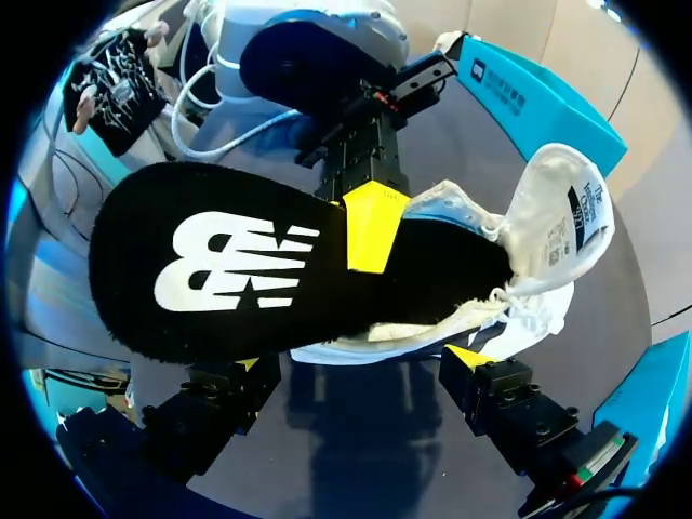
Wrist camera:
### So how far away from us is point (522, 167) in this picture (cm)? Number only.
27.9

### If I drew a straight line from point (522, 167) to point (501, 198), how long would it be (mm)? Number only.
112

